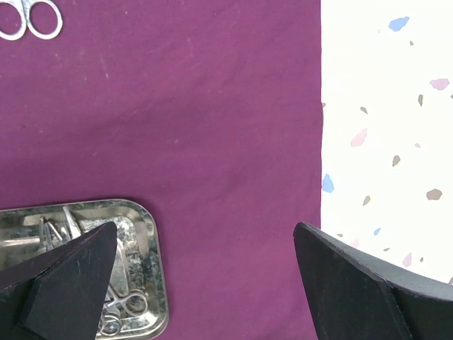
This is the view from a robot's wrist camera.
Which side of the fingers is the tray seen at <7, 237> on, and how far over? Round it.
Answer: 19 centimetres left
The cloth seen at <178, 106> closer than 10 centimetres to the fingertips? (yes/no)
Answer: no
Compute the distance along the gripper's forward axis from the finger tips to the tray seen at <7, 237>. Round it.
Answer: 7 centimetres
